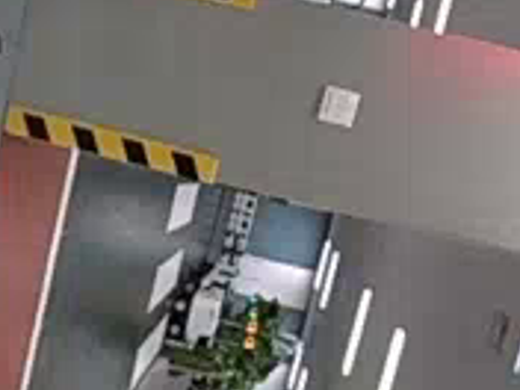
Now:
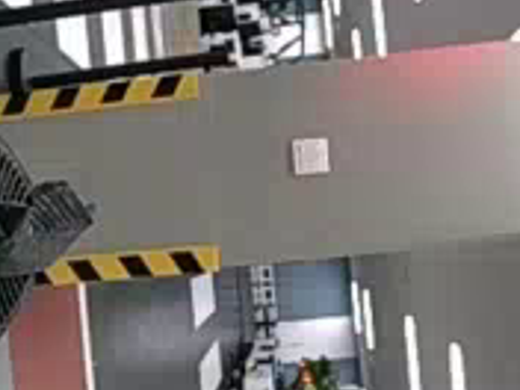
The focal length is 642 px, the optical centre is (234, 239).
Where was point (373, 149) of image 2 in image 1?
[401, 121]
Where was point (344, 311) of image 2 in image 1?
[309, 264]
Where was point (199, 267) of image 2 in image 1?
[195, 174]
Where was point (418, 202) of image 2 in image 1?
[423, 186]
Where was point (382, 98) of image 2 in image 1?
[428, 75]
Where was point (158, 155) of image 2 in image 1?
[193, 53]
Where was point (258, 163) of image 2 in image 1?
[286, 96]
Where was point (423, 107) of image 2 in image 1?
[463, 98]
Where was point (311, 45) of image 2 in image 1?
out of view
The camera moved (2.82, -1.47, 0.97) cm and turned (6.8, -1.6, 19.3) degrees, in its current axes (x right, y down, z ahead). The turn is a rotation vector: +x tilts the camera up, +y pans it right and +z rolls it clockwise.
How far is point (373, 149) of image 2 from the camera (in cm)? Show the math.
Match in image 1: (401, 121)
Lens distortion: small
With the camera's turn undone = (401, 121) rotated by (-6.8, 1.6, -19.3) degrees = (381, 146)
Parallax in x = 381 - 373 = 8 px, too small to triangulate
Depth ≈ 224.3 cm
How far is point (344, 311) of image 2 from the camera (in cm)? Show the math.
Match in image 1: (309, 264)
Lens distortion: small
With the camera's turn undone = (309, 264) rotated by (-6.8, 1.6, -19.3) degrees = (345, 310)
Parallax in x = 345 - 344 = 1 px, too small to triangulate
Depth ≈ 1252.9 cm
